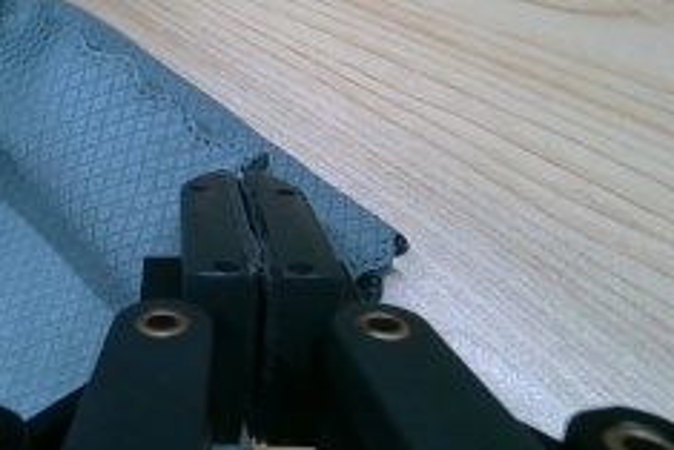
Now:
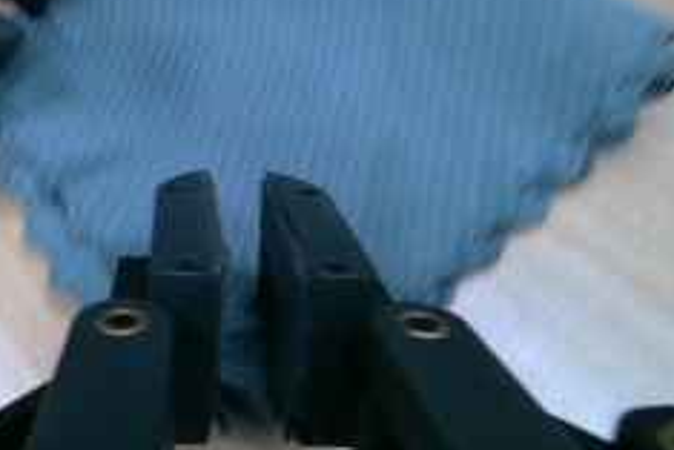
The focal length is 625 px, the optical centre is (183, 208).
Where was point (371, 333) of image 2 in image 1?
on the gripper
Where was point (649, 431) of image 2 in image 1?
on the gripper
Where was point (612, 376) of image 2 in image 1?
out of view
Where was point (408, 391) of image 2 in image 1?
on the gripper
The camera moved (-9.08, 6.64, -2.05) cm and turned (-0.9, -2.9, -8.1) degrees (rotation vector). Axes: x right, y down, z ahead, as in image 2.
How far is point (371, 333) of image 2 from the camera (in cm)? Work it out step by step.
In image 1: it moves with the camera, so can't triangulate
Estimated depth ≈ 6.9 cm
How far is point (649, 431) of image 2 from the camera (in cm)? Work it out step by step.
In image 1: it moves with the camera, so can't triangulate
Estimated depth ≈ 5.6 cm
